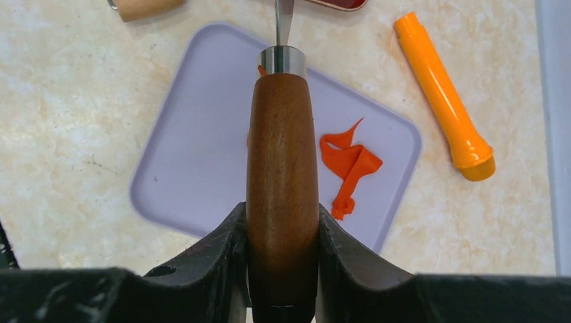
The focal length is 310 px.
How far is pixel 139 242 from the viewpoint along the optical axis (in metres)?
0.33

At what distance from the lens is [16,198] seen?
0.984 ft

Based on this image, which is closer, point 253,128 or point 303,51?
point 253,128

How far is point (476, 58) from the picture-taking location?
42.8 centimetres

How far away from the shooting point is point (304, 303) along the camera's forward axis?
0.10 meters

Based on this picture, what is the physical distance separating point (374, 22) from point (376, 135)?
13.7 cm

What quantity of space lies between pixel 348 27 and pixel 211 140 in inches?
8.20

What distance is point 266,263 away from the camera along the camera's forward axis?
3.96 inches

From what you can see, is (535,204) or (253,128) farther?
(535,204)

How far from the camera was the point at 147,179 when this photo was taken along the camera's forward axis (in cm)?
32.7

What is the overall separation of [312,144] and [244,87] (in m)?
0.25

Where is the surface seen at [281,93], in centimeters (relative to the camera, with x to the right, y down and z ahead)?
(-0.1, -2.4, 10.9)

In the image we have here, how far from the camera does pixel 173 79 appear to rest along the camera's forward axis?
1.039 feet

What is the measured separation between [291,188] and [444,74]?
1.176 ft

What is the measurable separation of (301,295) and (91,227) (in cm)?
30.1

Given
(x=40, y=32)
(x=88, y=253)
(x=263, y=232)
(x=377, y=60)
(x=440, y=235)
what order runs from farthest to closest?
(x=440, y=235) > (x=377, y=60) > (x=88, y=253) > (x=40, y=32) > (x=263, y=232)

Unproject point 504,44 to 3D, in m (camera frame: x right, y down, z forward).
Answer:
(0.313, -0.167, 0.440)

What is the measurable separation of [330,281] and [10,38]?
14.16 inches

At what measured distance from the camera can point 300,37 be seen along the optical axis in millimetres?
359

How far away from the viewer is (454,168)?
17.20 inches

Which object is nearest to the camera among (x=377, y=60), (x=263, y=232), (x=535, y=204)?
(x=263, y=232)

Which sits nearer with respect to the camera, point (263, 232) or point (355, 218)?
point (263, 232)

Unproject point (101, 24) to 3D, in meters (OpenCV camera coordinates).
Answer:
(-0.178, -0.133, 0.306)
